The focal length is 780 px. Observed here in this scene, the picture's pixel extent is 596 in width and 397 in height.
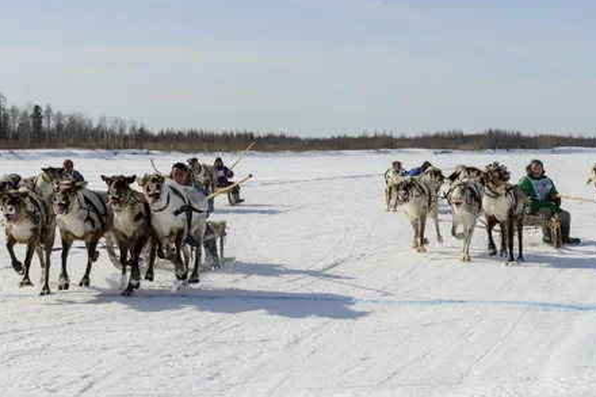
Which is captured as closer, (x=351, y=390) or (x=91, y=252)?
(x=351, y=390)

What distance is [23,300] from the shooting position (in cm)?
927

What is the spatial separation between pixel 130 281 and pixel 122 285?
428mm

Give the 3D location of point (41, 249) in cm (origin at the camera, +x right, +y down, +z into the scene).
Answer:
(-342, 69, 1051)

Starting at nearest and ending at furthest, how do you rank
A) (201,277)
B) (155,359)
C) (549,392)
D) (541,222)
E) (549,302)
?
(549,392) < (155,359) < (549,302) < (201,277) < (541,222)

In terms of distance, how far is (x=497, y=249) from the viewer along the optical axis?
13.7 meters

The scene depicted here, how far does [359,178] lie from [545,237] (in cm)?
2444

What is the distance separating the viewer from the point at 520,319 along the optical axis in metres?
8.16

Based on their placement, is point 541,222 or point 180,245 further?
point 541,222

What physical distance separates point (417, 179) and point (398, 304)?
472cm

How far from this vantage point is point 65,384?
5.98 meters

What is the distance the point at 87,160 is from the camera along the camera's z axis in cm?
5417

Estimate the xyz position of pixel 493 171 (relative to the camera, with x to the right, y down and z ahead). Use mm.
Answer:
(3108, -430, 12403)

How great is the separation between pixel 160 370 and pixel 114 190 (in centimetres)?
339

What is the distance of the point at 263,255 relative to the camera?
525 inches

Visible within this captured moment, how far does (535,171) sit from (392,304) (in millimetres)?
6361

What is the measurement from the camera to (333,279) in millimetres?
10951

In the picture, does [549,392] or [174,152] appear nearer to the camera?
[549,392]

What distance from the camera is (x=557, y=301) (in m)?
9.10

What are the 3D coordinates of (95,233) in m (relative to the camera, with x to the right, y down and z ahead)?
(-2.52, 0.44, 9.81)

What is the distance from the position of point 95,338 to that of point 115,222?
90.1 inches

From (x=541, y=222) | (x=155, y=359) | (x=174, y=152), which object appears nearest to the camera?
(x=155, y=359)

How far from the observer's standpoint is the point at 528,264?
11999 mm
